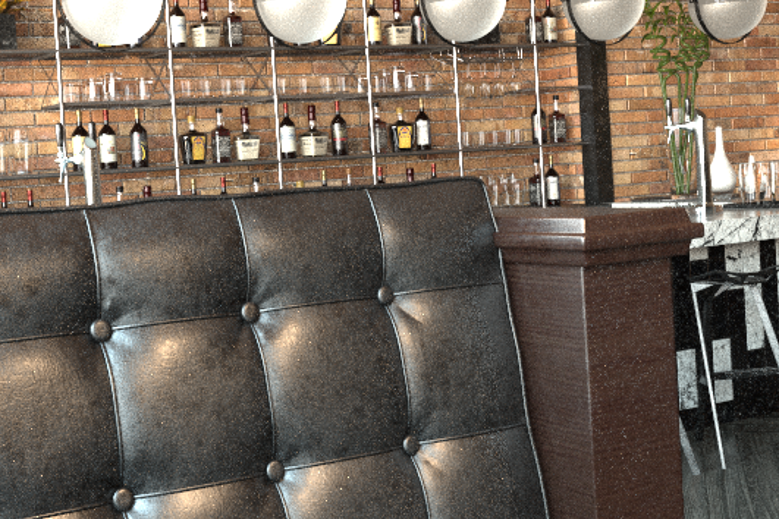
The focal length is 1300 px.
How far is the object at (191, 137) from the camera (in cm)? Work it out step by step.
Edges: (192, 116), (193, 165)
Actual size ≈ 24.6 cm
Size in pixels = √((193 - 192)² + (165 - 116)²) = 49 px
Distance from the camera = focal length × actual size / size in pixels = 1300 × 24.6 / 49 = 652.7 cm
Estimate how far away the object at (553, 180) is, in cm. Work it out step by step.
Edges: (553, 159), (555, 206)
Actual size ≈ 27.9 cm
Size in pixels = √((555 - 553)² + (206 - 159)²) = 47 px
Distance from the camera = focal length × actual size / size in pixels = 1300 × 27.9 / 47 = 771.7 cm
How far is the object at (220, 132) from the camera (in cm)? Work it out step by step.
Edges: (221, 108), (220, 164)
Actual size ≈ 28.1 cm
Size in pixels = √((221 - 220)² + (164 - 108)²) = 56 px
Distance from the camera = focal length × actual size / size in pixels = 1300 × 28.1 / 56 = 652.3 cm
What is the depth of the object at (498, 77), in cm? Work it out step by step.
Edges: (495, 57), (500, 101)
Actual size ≈ 24.9 cm
Size in pixels = √((500 - 495)² + (101 - 57)²) = 44 px
Distance from the camera = focal length × actual size / size in pixels = 1300 × 24.9 / 44 = 735.7 cm
